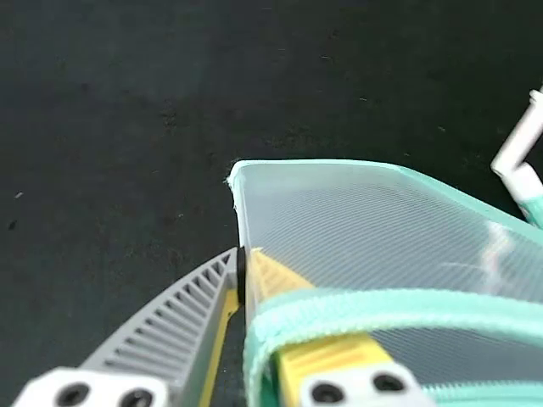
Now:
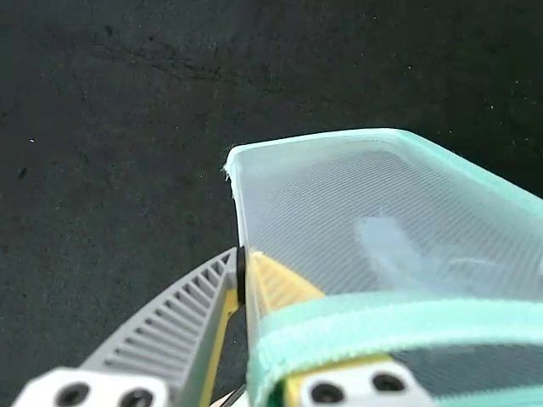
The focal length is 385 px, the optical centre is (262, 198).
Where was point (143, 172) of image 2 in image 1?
[126, 215]
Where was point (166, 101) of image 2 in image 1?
[143, 148]
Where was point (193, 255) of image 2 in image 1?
hidden
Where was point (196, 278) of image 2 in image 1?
on the gripper
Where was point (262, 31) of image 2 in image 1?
[227, 78]
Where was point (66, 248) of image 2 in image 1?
[57, 294]
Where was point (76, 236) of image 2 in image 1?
[66, 281]
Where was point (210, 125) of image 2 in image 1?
[186, 166]
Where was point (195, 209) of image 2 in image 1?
[178, 246]
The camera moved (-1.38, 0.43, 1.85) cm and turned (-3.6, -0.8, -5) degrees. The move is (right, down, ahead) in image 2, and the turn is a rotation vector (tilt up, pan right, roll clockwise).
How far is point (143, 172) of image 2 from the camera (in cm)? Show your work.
Same point in image 1: (126, 215)
Lens distortion: small
With the camera's turn undone = (126, 215) rotated by (3.6, 0.8, 5) degrees = (132, 179)
Disparity in x = 132 - 143 = -11 px
Pixels from centre = 132 - 262 = -130 px
Depth = (focal length * move right - pixels from centre * move ahead) / disparity = (385 * (-1.38) - (-130) * 1.85) / (-11) = (-531.3 - (-240.5)) / (-11) = -290.8 / (-11) = 26.4 cm
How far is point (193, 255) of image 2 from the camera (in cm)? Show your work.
Same point in image 1: hidden, so can't triangulate
Estimated depth ≈ 27.0 cm
